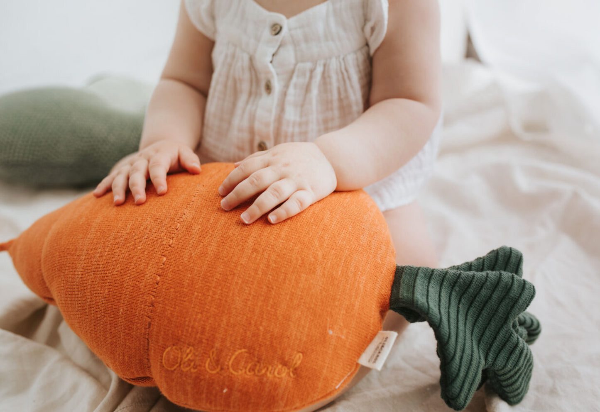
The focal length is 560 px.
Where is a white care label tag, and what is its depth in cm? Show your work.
Location: (378, 349)
Edge pixels: (366, 366), (392, 330)
Size in pixels = √((392 - 366)² + (366 - 330)²) = 44 px
True size ≈ 3.6 cm
Depth = focal length × true size / size in pixels = 560 × 3.6 / 44 = 45.8 cm
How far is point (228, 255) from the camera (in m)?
0.463
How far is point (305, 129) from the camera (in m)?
0.680
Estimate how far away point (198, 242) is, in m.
0.476
